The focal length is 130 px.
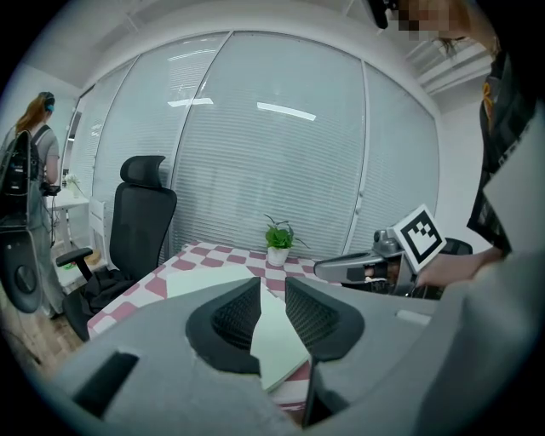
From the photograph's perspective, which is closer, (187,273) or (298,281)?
(298,281)

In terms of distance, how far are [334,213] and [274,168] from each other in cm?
42.1

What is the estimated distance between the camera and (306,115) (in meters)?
0.61

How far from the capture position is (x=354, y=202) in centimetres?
69.6

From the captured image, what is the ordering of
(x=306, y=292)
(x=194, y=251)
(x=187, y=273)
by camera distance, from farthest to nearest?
1. (x=194, y=251)
2. (x=187, y=273)
3. (x=306, y=292)

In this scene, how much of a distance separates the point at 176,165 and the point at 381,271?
0.92 metres

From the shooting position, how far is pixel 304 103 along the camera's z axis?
59.9 cm

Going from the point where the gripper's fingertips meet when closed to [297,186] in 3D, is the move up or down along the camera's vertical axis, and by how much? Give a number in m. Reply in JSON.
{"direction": "up", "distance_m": 0.216}

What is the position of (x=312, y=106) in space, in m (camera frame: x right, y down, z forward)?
(0.229, -0.652, 0.603)

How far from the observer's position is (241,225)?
2.255 feet

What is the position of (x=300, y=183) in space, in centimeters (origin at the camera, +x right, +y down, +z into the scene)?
(14.5, -17.6, 67.0)

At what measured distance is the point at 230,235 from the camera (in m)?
0.69

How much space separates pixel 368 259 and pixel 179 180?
0.87m

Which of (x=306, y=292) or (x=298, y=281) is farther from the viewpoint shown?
(x=298, y=281)

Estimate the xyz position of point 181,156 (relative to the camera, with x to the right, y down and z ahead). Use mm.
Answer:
(-528, -348, 612)

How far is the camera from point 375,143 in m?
0.64

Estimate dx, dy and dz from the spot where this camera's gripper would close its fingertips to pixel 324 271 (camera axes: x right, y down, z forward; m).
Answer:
(0.064, 0.024, 0.055)

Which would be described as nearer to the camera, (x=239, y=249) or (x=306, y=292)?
(x=306, y=292)

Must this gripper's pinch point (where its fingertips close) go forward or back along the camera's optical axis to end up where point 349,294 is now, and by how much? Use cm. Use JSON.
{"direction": "back", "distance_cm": 5.0}

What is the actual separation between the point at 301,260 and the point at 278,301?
42.0cm

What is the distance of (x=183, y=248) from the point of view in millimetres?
548

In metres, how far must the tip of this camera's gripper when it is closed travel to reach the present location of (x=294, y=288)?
0.02

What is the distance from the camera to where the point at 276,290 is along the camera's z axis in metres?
0.40

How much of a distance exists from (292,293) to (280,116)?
0.81 m

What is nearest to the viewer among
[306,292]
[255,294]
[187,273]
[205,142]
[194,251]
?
[306,292]

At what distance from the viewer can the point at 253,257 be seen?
0.61 meters

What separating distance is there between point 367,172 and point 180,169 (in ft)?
3.67
